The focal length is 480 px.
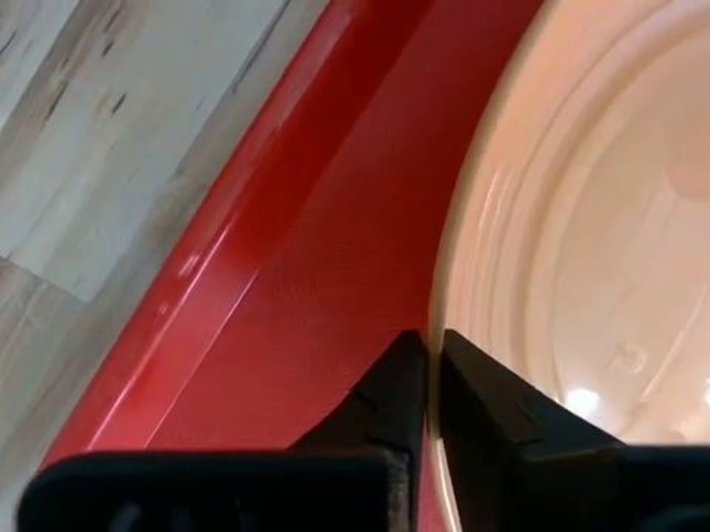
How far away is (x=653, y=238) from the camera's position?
140mm

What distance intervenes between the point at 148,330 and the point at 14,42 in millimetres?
91

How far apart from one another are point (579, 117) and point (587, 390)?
0.081 m

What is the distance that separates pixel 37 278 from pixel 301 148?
9.2cm

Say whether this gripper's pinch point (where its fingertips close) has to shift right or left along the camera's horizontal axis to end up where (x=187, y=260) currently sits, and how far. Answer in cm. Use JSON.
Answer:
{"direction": "left", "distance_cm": 6.5}

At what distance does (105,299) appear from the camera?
0.157m

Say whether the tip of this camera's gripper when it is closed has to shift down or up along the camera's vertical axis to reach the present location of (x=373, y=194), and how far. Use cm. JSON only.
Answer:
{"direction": "up", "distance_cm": 4.3}

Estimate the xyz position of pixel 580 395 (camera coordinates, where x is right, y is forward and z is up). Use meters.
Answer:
(0.069, 0.141, -0.039)

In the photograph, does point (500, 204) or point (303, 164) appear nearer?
point (500, 204)

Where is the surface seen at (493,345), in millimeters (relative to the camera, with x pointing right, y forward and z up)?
(36, 122, -21)

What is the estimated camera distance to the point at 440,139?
157 mm

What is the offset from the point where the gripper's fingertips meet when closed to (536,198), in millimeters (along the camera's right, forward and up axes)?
(31, 15, 37)

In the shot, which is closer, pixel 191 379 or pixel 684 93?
pixel 684 93

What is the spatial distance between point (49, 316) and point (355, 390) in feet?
0.418

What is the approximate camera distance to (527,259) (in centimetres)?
12.6

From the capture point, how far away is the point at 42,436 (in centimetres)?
16.3

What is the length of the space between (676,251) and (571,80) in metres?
0.069

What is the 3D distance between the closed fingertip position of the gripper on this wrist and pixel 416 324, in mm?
60

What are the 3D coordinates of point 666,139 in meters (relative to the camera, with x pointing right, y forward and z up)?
(0.090, 0.133, 0.037)

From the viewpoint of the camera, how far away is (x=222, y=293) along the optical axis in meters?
0.156

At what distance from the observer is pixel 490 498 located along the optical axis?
67 mm

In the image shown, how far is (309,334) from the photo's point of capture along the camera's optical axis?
0.165m

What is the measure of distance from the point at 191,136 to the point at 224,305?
0.054 m

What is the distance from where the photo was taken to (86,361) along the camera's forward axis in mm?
160
